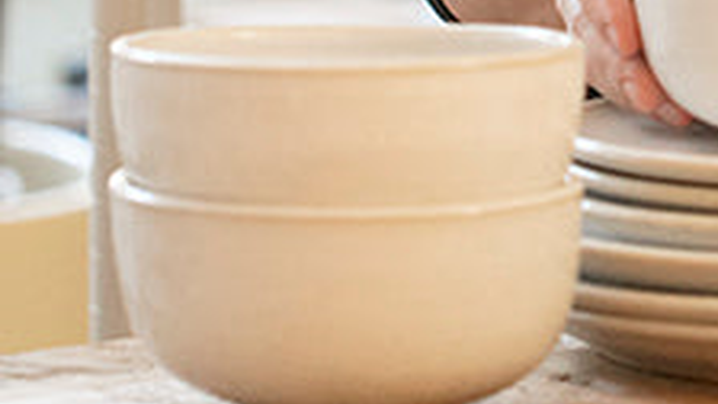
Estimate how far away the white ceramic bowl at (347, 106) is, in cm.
210.0
